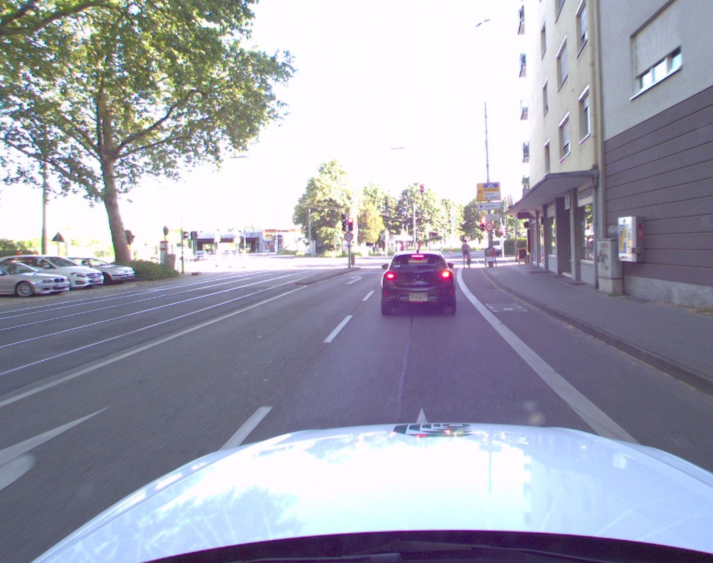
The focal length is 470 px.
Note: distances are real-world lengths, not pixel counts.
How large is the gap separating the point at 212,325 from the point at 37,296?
577 inches

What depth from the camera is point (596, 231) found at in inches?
477

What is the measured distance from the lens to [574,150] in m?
14.5

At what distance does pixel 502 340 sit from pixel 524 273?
13.9 meters

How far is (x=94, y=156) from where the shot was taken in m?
32.3

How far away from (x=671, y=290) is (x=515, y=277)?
32.4 feet

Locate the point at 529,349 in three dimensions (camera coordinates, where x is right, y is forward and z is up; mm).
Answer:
(2584, 6674, -982)

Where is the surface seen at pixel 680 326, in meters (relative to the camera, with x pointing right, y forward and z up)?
(5.07, 6.69, -0.71)

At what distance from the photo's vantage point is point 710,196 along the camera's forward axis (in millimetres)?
7283

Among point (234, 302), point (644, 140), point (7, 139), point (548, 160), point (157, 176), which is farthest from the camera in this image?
point (157, 176)

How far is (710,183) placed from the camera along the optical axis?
724 centimetres

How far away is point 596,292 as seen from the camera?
38.0 feet

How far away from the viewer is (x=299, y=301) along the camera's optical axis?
1418 cm

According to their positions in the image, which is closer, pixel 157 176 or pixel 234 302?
pixel 234 302

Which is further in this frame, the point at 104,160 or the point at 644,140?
the point at 104,160

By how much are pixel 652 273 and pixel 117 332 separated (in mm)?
10964

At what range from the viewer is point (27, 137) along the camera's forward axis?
80.0 ft

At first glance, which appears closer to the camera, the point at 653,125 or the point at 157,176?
the point at 653,125

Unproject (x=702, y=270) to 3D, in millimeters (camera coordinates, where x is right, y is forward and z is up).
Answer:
(6301, 7669, 184)

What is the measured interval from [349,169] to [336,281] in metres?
54.4

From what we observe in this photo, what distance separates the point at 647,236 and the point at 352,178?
6755 cm

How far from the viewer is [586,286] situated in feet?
43.4

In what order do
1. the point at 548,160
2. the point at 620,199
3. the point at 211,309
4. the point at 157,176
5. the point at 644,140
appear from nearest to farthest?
the point at 644,140, the point at 620,199, the point at 211,309, the point at 548,160, the point at 157,176
